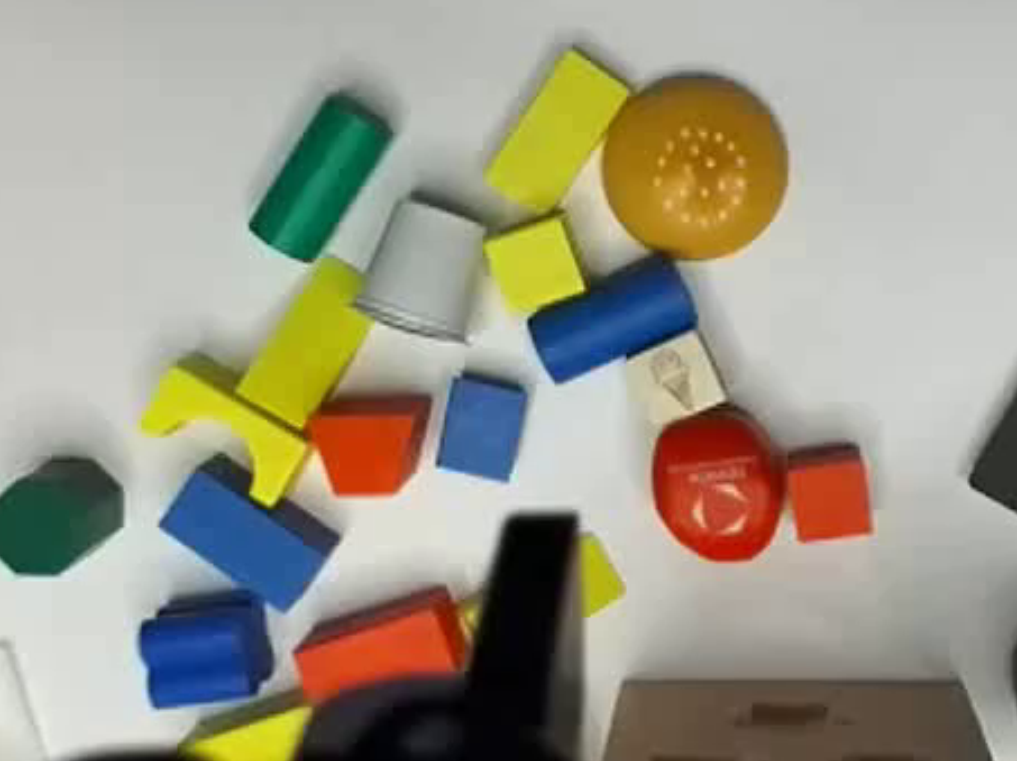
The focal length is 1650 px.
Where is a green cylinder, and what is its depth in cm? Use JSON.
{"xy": [344, 140], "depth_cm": 61.7}
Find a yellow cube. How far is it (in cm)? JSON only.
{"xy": [564, 122], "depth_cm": 63.1}
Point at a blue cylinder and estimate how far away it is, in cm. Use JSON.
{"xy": [634, 313], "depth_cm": 63.1}
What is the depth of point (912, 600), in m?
0.678
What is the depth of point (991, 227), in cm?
65.1
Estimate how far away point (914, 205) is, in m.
0.649
